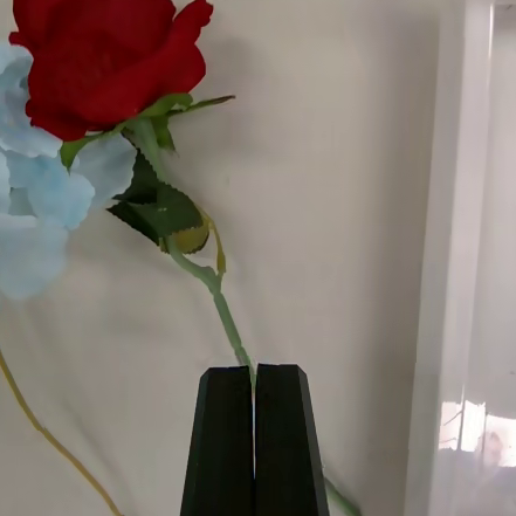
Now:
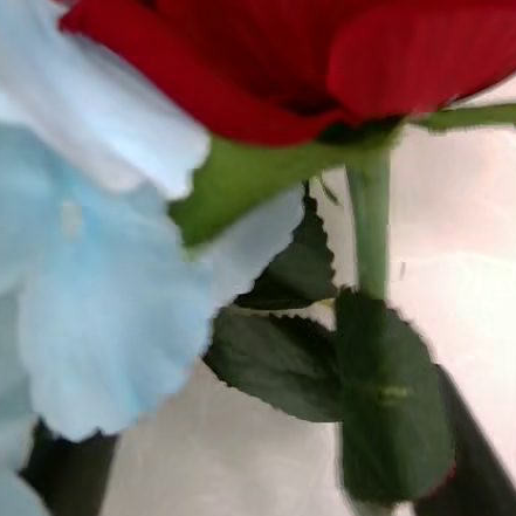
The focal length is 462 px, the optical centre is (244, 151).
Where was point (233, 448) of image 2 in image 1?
[172, 276]
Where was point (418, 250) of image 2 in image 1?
[230, 168]
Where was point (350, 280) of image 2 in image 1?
[201, 188]
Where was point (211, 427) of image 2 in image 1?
[160, 267]
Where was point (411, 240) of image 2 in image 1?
[225, 164]
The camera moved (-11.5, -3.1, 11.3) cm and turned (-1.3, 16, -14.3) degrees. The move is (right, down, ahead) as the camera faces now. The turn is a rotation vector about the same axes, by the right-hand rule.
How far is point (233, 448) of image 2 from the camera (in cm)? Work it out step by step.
Match in image 1: (172, 276)
Lens distortion: small
With the camera's turn undone = (172, 276) rotated by (1.3, -16, 14.3) degrees = (1, 236)
Shift in x = 1 - 233 = -232 px
Pixels from centre = 1 - 244 = -243 px
Depth = (focal length * move right - pixels from centre * move ahead) / shift = (462 * (-11.5) - (-243) * 11.3) / (-232) = (-5313 - (-2745.9)) / (-232) = -2567.1 / (-232) = 11.1 cm
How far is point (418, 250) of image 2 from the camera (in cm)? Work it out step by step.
Match in image 1: (230, 168)
Lens distortion: small
With the camera's turn undone = (230, 168) rotated by (1.3, -16, 14.3) degrees = (95, 137)
Shift in x = 95 - 418 = -323 px
Pixels from centre = 95 - 244 = -149 px
Depth = (focal length * move right - pixels from centre * move ahead) / shift = (462 * (-11.5) - (-149) * 11.3) / (-323) = (-5313 - (-1683.7)) / (-323) = -3629.3 / (-323) = 11.2 cm
